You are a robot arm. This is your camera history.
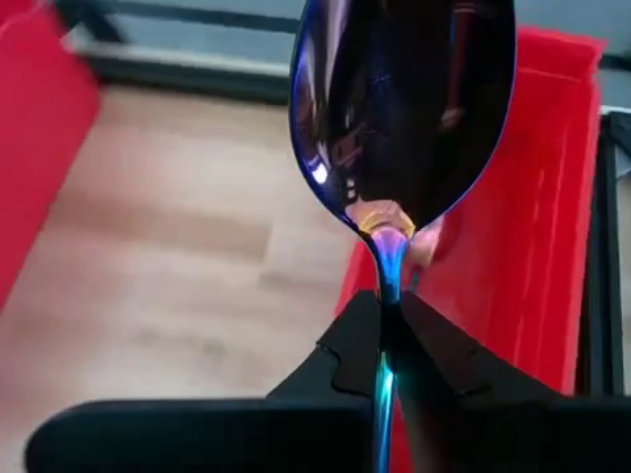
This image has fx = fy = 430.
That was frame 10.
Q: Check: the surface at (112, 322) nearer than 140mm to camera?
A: No.
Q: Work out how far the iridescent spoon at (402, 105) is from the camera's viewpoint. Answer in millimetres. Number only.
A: 103
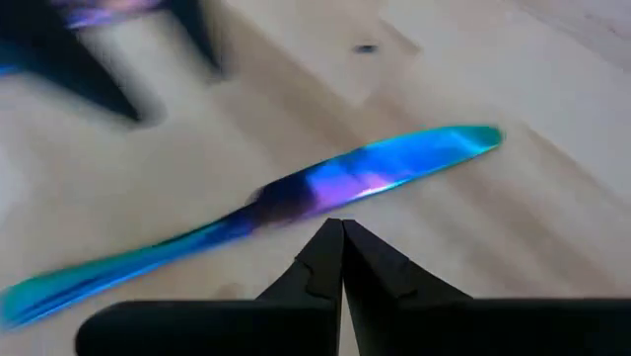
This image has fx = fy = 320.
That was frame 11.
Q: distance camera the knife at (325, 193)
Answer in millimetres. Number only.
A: 141
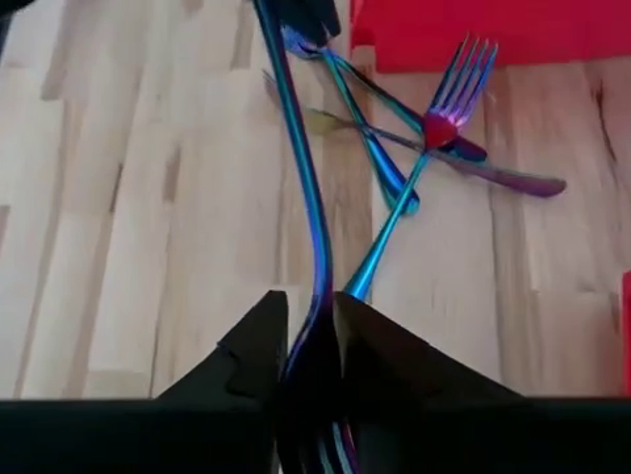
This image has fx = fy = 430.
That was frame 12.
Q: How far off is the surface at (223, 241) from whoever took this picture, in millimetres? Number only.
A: 271
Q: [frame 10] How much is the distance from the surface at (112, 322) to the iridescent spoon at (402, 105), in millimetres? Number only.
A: 270
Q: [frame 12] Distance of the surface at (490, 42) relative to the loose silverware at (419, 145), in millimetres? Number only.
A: 74
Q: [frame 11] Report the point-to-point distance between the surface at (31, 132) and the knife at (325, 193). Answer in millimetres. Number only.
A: 170
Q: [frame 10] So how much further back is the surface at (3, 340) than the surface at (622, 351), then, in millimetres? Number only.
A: 62
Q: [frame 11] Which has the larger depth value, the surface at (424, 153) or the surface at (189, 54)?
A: surface at (189, 54)
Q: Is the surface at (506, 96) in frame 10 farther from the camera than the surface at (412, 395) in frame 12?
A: Yes.
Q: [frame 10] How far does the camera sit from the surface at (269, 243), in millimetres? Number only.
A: 308
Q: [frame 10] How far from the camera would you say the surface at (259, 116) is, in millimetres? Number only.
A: 349
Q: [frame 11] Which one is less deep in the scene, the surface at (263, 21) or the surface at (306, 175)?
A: surface at (306, 175)
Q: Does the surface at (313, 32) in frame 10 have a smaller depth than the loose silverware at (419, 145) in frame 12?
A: Yes.
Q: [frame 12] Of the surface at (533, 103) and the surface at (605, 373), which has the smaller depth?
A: surface at (605, 373)
